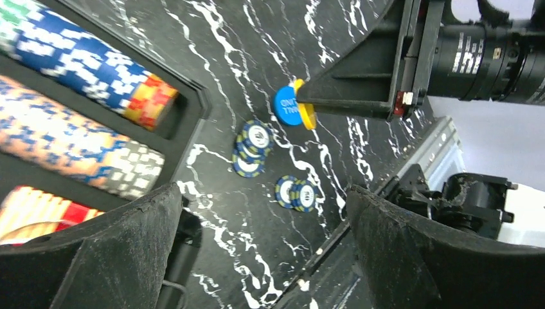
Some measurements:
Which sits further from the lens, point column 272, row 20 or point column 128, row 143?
Point column 272, row 20 is farther.
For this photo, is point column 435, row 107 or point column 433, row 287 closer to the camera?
Point column 433, row 287 is in front.
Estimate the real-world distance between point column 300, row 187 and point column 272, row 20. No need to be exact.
approx 215 mm
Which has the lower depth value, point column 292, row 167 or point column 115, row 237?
Point column 115, row 237 is nearer.
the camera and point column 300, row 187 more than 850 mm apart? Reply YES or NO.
NO
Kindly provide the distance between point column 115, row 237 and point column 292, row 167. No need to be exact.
About 277 mm.
